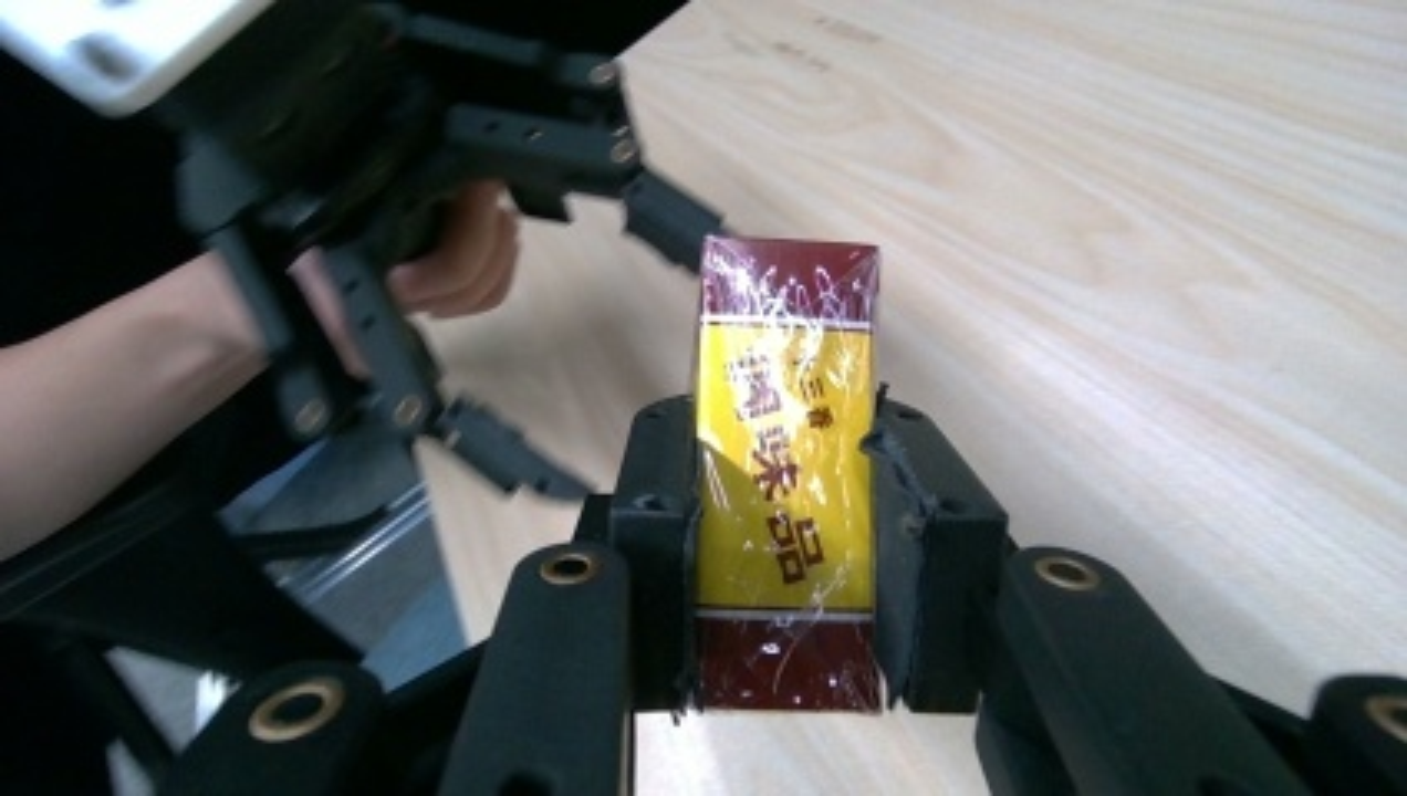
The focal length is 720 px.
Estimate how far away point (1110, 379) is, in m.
0.203
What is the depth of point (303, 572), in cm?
129.8
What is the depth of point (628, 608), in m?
0.066
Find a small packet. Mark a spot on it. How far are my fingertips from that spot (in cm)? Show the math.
Where the fingertips would meet: pixel (759, 439), depth ~ 11.2 cm
Small packet: pixel (784, 605), depth ~ 8.9 cm
Forward = object depth - fingertip depth = 8.9 - 11.2 = -2.3 cm
Right of the fingertips ~ 0.1 cm
Down from the fingertips ~ 1.9 cm
Total distance = sqrt(forward**2 + right**2 + down**2) = sqrt((-2.3)**2 + 0.1**2 + 1.9**2) = 3.0 cm
